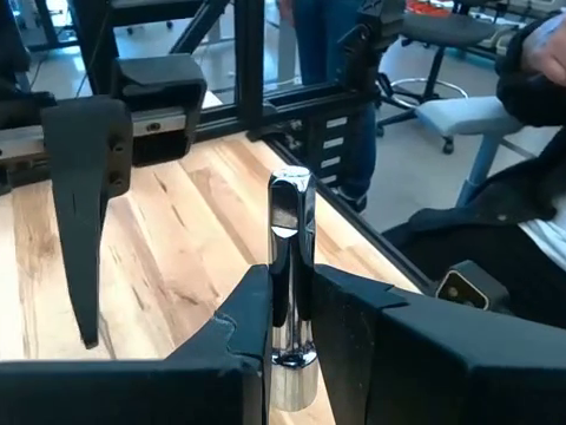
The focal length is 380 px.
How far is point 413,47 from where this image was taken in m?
3.386

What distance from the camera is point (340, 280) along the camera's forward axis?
0.087m

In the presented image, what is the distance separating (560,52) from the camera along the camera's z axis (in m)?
0.483

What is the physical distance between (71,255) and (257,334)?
0.274ft

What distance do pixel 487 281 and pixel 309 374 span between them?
29.4 cm

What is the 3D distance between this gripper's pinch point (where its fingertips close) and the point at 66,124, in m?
0.091

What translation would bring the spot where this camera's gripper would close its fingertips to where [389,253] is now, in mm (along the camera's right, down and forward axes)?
(117, 26, 333)

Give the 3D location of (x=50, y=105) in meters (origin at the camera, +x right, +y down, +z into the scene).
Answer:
(-0.084, -0.039, 0.133)

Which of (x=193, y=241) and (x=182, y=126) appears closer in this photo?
(x=182, y=126)

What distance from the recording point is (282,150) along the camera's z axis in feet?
1.975

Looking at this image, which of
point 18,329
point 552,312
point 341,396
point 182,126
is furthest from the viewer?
point 552,312

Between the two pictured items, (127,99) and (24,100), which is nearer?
(24,100)

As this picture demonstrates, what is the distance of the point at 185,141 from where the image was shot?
0.184m

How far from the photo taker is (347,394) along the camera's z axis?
0.243 ft

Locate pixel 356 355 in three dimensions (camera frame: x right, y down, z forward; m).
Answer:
(0.013, 0.026, 0.069)

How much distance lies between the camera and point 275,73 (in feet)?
9.152

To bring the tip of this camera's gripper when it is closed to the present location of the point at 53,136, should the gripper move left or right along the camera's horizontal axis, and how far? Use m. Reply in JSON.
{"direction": "left", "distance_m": 0.079}

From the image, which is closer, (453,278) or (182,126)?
(182,126)

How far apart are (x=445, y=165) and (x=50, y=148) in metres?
2.190

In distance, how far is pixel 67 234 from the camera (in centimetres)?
12.0

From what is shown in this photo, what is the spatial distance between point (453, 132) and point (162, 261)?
561 mm

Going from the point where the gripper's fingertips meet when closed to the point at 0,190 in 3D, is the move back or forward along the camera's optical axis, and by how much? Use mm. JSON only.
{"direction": "forward", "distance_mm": 45}

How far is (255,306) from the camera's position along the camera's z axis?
0.077 metres

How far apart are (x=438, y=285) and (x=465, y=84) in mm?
2828

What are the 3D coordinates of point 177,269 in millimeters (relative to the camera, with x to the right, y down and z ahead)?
(-114, 61, 405)

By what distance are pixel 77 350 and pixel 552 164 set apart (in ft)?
2.423

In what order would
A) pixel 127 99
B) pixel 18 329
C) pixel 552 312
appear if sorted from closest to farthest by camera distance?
pixel 127 99 → pixel 18 329 → pixel 552 312
